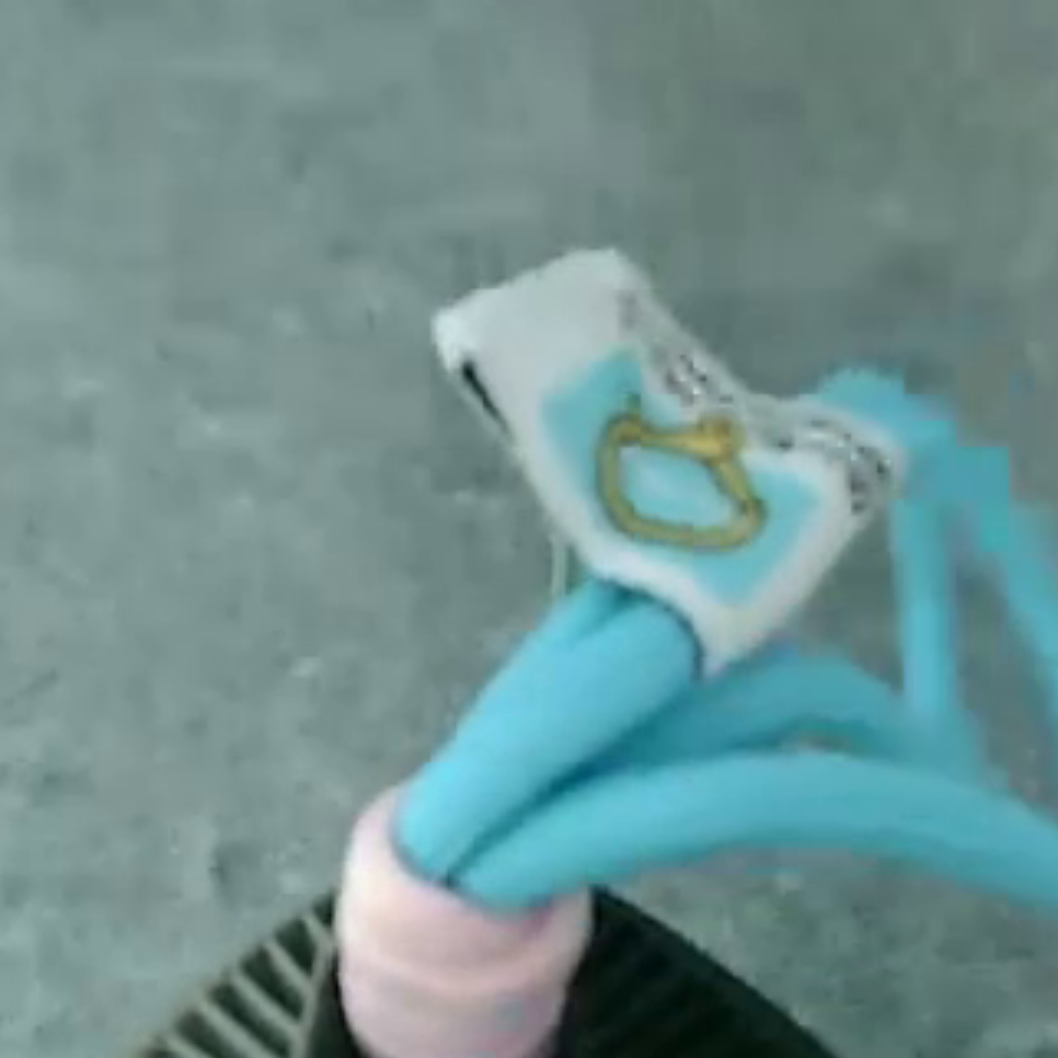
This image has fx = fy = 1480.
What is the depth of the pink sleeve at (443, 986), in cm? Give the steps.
Actual size ≈ 1.6 cm
Edges: (341, 952), (556, 1023)
Size in the image = sqrt((556 - 341)^2 + (1023 - 952)^2) = 226 px
Depth = focal length * actual size / size in the image = 1480 * 1.6 / 226 = 10.5 cm
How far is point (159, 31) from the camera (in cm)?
19.5
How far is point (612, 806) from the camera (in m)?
0.096
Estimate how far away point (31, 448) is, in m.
0.198
